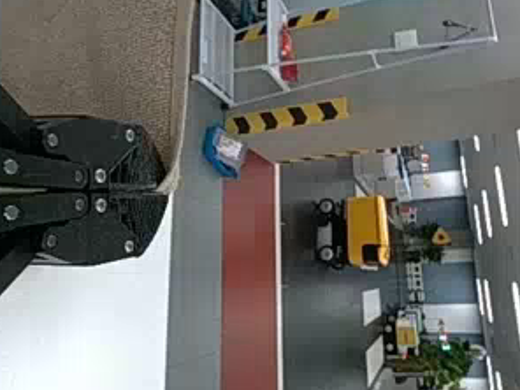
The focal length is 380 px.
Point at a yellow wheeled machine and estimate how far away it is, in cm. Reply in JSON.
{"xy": [353, 241], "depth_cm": 403.6}
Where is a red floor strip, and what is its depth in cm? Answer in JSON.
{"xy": [250, 285], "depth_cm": 264.9}
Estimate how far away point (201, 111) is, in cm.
223.7
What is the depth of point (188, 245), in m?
2.006
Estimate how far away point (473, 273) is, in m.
13.922
